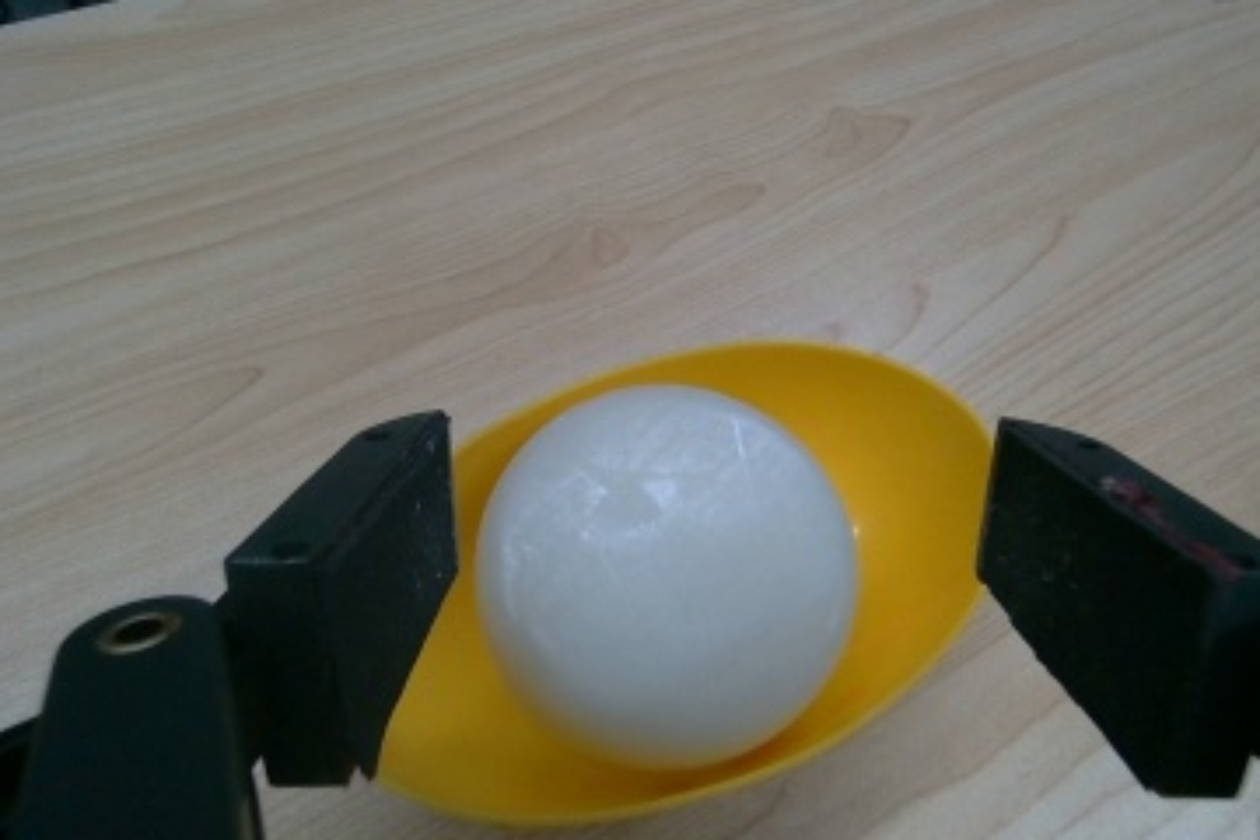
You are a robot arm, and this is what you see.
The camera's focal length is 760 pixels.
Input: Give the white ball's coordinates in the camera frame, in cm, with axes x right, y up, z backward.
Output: (0.3, -2.5, -11.9)
